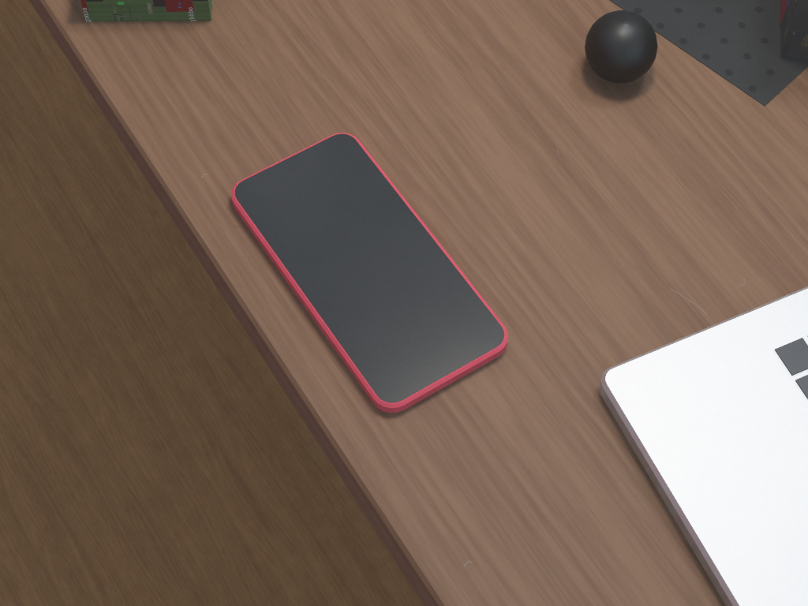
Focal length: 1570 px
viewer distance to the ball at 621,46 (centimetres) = 84.9
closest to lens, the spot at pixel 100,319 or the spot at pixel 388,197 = spot at pixel 388,197
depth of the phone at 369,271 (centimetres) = 80.3
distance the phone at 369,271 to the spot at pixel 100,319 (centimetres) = 95.9
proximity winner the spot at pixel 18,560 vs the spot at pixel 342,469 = spot at pixel 342,469
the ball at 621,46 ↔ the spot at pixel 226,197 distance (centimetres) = 22.7
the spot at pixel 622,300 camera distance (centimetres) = 80.5
